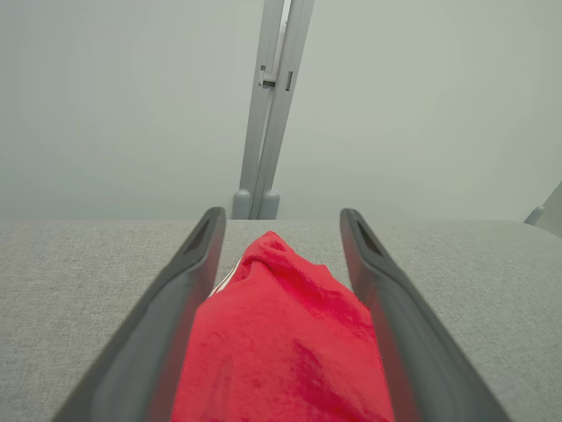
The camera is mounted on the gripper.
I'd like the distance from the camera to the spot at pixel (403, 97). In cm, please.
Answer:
It's 59.3 centimetres away.
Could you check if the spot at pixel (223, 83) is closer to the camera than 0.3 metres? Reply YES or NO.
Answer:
NO
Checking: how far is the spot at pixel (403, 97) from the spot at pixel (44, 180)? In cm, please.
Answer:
The distance is about 74.3 centimetres.
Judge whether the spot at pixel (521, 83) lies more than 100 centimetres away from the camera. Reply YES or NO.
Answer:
NO
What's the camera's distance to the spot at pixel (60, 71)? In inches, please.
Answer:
The camera is 17.2 inches from the spot at pixel (60, 71).
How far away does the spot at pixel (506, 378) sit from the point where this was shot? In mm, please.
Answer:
The camera is 239 millimetres from the spot at pixel (506, 378).
